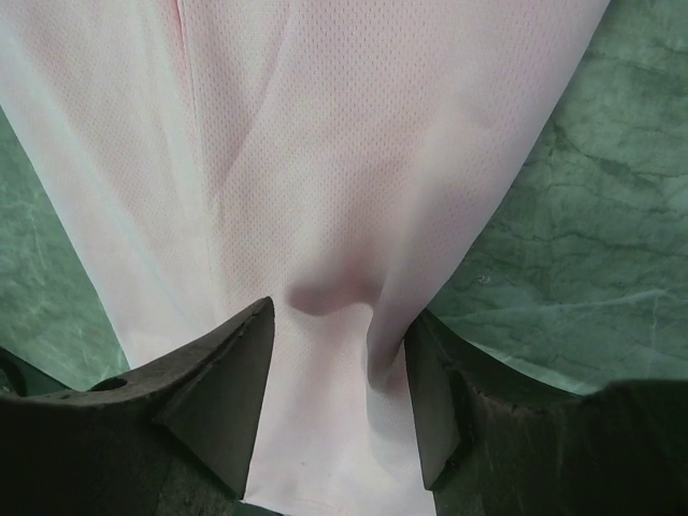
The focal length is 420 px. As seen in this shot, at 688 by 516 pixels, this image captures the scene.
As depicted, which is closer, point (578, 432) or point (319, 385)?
point (578, 432)

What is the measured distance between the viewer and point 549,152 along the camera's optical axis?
4.16 inches

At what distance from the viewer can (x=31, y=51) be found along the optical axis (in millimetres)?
153

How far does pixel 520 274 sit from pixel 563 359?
0.034 m

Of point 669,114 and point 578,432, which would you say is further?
point 669,114

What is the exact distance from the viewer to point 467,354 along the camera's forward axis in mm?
93

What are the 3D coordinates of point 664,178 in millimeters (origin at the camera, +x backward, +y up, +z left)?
(-98, 18, -73)

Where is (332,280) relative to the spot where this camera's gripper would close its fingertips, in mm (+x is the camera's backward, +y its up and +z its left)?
(-2, 10, 2)

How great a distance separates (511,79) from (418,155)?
31 millimetres

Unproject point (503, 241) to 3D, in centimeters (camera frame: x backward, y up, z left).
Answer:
(-12.3, 0.4, -4.4)

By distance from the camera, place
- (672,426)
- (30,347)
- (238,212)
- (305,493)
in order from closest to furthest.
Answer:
(672,426), (238,212), (305,493), (30,347)

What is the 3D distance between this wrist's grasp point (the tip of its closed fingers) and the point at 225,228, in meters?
0.052

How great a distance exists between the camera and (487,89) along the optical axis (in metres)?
0.101

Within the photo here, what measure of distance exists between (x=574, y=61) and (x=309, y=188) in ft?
0.262

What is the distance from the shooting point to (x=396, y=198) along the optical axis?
0.129 m

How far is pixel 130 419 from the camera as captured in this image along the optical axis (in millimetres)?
55

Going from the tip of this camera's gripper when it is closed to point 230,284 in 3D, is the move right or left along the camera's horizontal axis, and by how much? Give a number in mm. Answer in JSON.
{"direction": "left", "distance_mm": 44}

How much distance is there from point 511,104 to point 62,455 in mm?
106

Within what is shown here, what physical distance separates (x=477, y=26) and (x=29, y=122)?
7.24 inches

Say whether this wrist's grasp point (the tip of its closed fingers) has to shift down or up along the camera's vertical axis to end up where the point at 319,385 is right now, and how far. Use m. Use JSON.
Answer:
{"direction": "down", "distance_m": 0.038}

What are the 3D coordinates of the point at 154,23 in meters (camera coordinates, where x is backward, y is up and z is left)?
(-0.132, 0.074, 0.063)

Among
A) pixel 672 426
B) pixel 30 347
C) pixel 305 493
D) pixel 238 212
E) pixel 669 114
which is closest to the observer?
pixel 672 426

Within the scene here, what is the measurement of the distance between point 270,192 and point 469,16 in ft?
0.261

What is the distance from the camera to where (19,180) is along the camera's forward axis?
0.225 m

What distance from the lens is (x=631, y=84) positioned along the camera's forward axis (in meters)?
0.091

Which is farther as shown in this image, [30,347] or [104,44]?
[30,347]

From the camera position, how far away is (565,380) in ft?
0.453
